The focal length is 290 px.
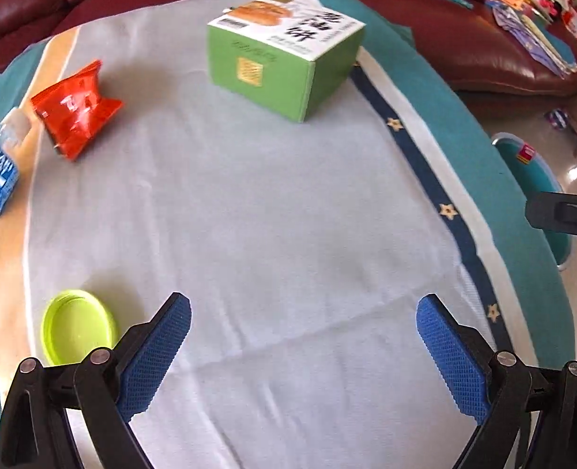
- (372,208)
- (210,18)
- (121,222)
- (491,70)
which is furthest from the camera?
(491,70)

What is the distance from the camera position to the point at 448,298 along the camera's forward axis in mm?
173

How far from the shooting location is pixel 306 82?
0.175 meters

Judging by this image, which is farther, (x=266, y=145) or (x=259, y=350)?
(x=266, y=145)

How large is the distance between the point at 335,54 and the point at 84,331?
25.2 centimetres

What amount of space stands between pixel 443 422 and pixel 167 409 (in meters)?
0.169

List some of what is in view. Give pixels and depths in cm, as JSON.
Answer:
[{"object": "crumpled red foil wrapper", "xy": [76, 113], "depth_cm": 17.4}, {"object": "green-and-white cardboard box", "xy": [284, 53], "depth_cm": 16.2}, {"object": "lime-green round plastic lid", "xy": [74, 327], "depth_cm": 13.6}, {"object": "cloth-covered table", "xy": [291, 242], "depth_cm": 17.7}]

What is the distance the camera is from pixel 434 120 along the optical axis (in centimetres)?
23.9

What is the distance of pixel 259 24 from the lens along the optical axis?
17.1 cm

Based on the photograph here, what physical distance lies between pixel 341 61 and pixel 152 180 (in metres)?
0.171

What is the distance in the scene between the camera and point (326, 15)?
188mm

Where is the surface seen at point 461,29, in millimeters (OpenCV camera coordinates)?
(458, -542, 522)

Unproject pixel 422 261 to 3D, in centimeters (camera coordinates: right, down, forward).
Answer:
(9.0, 1.9, 18.2)

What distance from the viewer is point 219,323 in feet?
0.503

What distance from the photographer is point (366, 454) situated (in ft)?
0.428

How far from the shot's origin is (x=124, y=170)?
0.182m

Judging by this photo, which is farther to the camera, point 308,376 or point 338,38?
point 338,38

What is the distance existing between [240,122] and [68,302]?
179 mm
